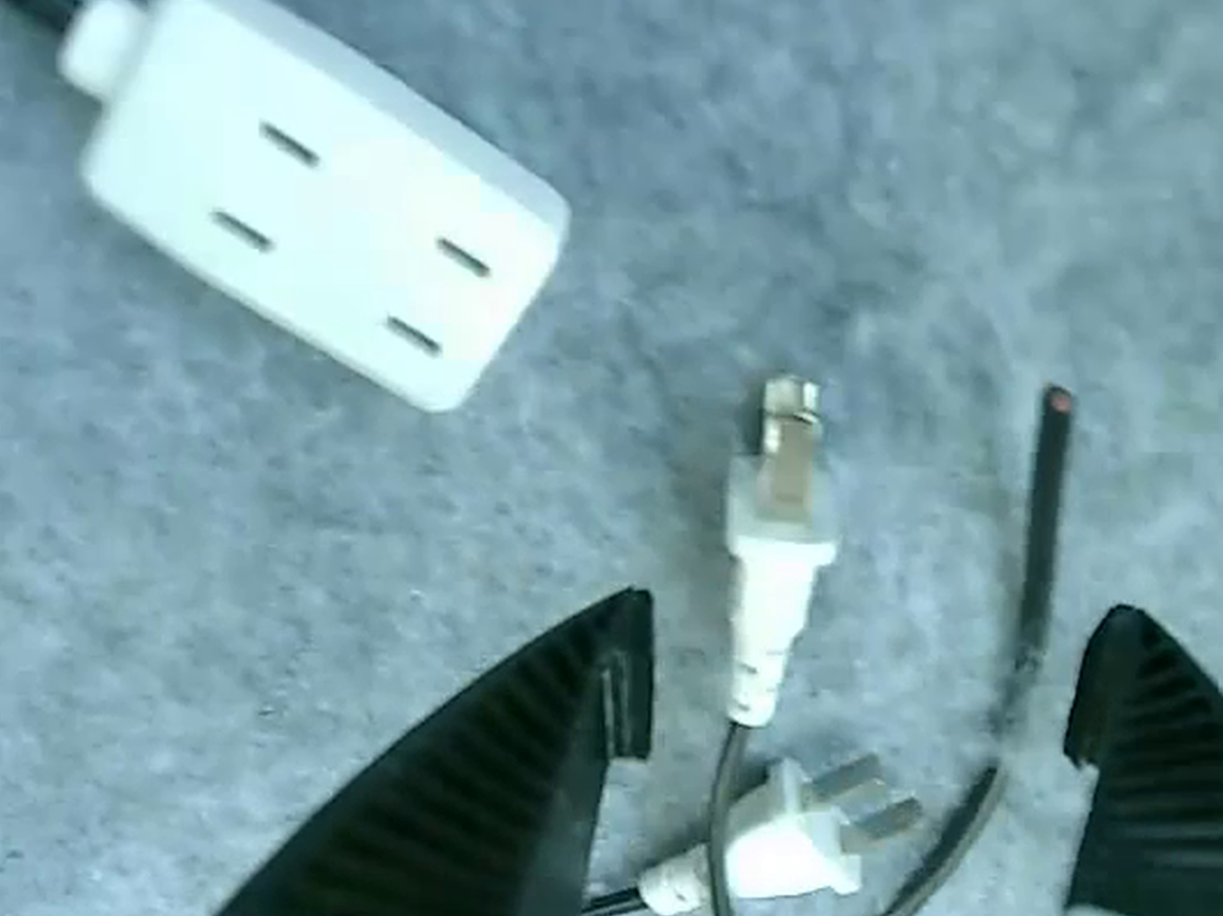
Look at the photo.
Q: Looking at the white outlet block, how wide is it?
A. 0.4 in
B. 0.5 in
C. 1.3 in
D. 0.8 in
A: C. 1.3 in
Q: What's the camera's distance to the white outlet block?
A. 4.7 in
B. 9.3 in
A: A. 4.7 in
